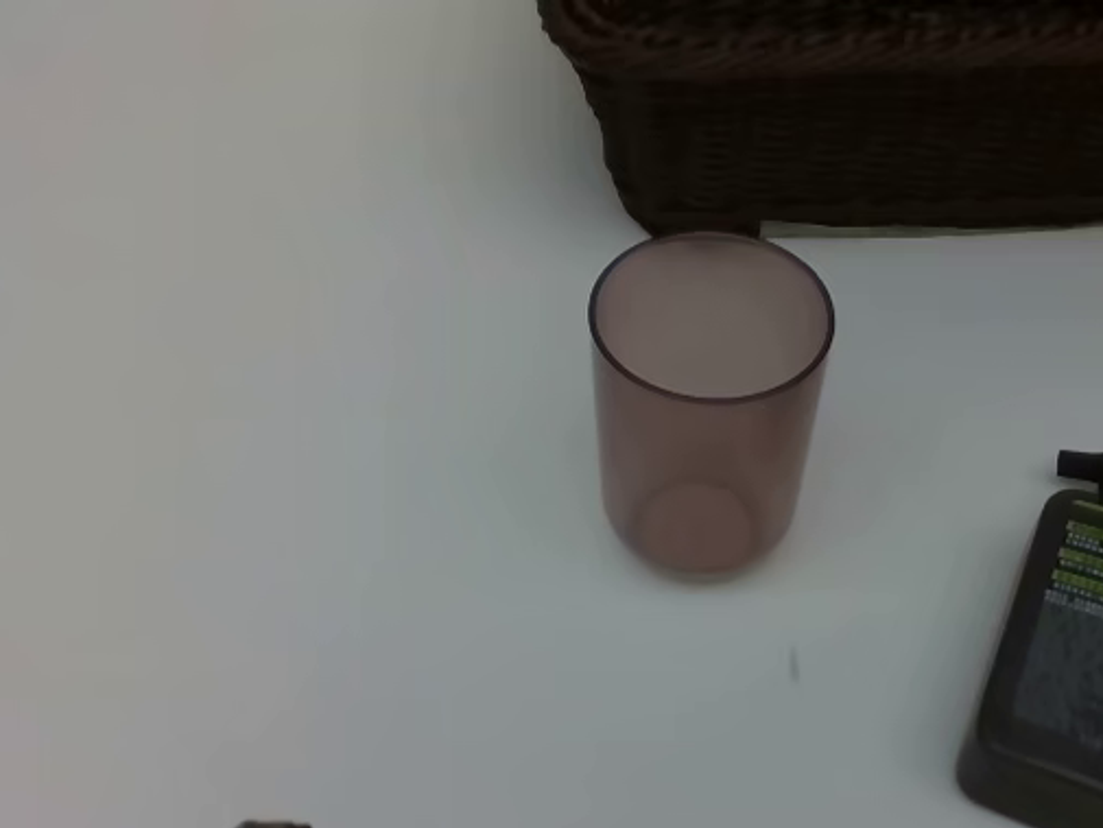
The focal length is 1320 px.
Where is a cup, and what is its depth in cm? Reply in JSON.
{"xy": [710, 403], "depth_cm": 35.2}
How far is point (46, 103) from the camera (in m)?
0.55
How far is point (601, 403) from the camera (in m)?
0.38
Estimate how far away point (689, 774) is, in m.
0.40
